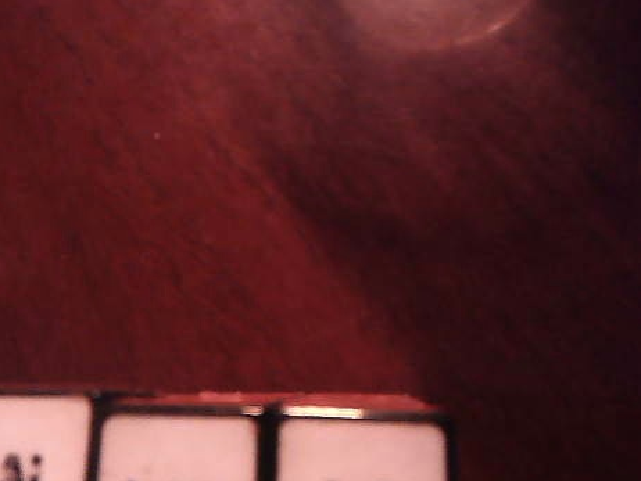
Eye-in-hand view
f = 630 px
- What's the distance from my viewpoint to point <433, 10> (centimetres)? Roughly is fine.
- About 14 centimetres.
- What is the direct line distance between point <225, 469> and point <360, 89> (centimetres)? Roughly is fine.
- approx 9 centimetres
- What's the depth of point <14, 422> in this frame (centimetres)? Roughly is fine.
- 7 centimetres, roughly.
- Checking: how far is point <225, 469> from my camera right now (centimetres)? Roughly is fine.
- Roughly 7 centimetres from the viewpoint.
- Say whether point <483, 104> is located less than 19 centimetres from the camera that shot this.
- yep
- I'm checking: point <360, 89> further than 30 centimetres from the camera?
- nope
